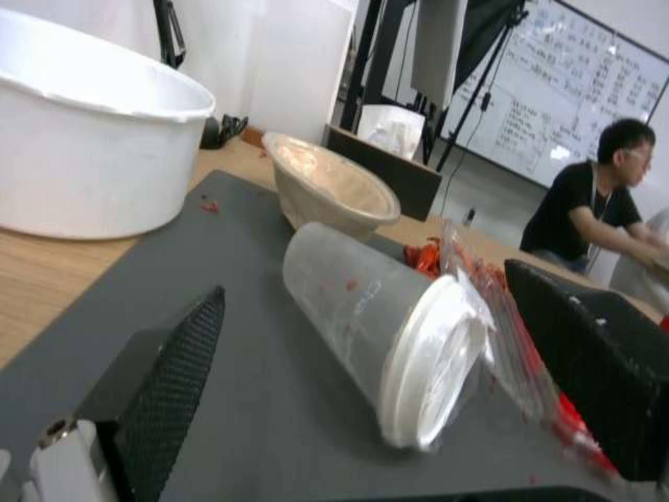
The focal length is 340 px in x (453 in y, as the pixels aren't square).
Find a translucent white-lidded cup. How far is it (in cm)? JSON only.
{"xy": [405, 332], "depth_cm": 18.7}
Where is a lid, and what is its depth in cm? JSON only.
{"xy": [440, 342], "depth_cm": 18.7}
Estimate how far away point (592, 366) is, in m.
0.080
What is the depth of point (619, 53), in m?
2.383
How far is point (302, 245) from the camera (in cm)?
28.2
